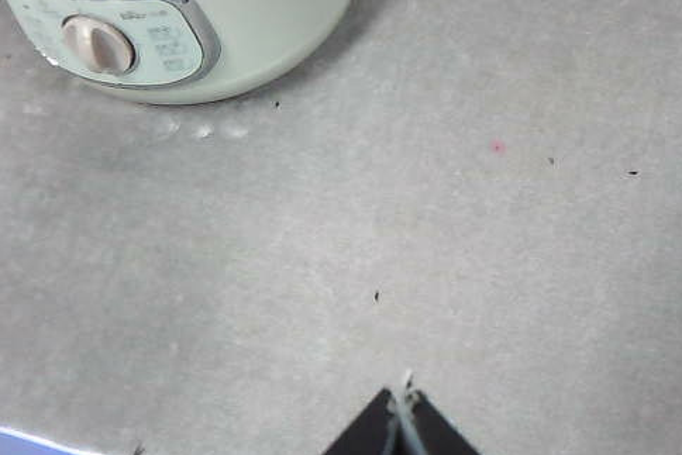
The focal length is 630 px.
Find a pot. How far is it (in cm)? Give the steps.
Position in the image: (199, 13)
Endpoints: (19, 24), (337, 24)
Apparent span = 337 − 19 = 318 px
True span ≈ 19.2 cm
Distance = focal length × true span ÷ apparent span = 630 × 19.2 ÷ 318 = 38.0 cm
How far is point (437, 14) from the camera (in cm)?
47.2
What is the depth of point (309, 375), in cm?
37.2
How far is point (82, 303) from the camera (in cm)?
39.6
